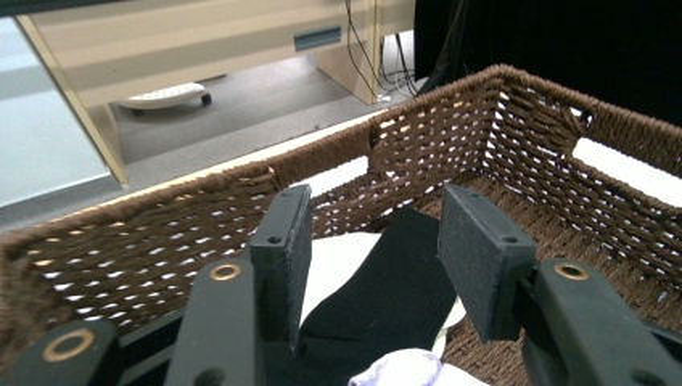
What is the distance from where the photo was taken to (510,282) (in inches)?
2.87

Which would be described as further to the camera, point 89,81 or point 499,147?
point 89,81

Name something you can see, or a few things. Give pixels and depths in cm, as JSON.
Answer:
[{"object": "black sock", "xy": [386, 303], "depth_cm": 24.0}, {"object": "white cloth", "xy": [341, 261], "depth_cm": 27.3}]

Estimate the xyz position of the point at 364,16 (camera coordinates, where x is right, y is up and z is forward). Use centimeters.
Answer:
(10.5, 74.6, 147.4)

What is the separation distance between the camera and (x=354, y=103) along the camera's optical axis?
1763mm

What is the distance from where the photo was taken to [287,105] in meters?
1.76

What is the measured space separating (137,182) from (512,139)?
54.63 inches

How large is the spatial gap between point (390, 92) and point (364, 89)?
16.6 centimetres

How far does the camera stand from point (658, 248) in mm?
258

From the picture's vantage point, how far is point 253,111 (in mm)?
1729

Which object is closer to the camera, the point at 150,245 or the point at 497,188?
the point at 150,245

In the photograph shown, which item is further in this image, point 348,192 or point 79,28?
point 79,28

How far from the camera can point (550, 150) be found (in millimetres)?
299

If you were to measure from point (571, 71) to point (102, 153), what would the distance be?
5.606 feet

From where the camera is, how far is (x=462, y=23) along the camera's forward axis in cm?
130.9

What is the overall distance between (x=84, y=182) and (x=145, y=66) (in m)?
0.49

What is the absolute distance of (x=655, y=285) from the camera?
26.6cm

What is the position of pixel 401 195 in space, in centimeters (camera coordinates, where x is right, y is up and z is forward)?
(5.7, -0.3, 32.0)
